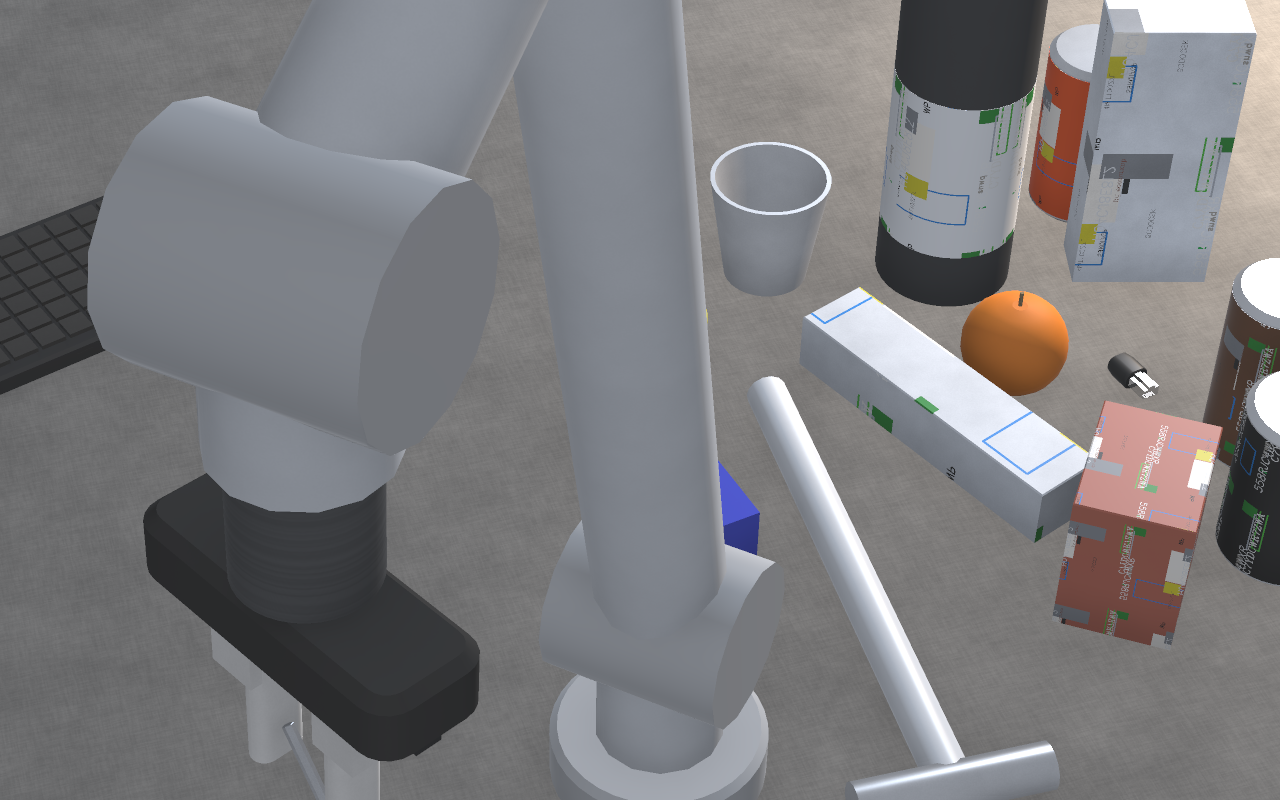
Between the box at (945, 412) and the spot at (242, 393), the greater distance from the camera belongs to the box at (945, 412).
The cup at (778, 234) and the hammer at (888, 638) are 0.32 metres apart.
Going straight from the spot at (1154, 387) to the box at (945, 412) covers 0.15 metres.
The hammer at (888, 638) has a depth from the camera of 1.41 metres.
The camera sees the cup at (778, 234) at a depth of 1.63 metres.
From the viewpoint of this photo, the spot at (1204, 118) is 1.60 metres away.
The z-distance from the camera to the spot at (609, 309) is 1.05 metres.
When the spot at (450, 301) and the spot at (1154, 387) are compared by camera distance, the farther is the spot at (1154, 387).
